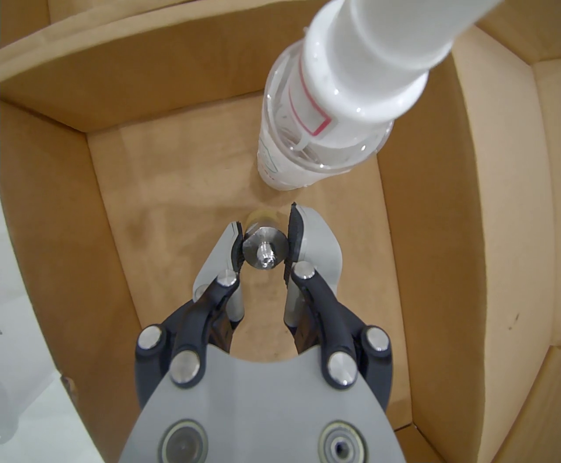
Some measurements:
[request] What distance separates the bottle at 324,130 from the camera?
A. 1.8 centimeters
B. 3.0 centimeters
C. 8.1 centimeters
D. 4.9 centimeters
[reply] D
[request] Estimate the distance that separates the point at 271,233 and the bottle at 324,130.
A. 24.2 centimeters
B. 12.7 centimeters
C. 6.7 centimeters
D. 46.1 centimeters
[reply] C
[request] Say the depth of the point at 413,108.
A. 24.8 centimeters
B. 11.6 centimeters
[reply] B
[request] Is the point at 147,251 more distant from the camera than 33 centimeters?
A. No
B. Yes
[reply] A
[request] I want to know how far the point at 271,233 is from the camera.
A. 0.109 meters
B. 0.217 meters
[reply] A
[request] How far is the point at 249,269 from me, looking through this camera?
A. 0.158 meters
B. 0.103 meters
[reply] A
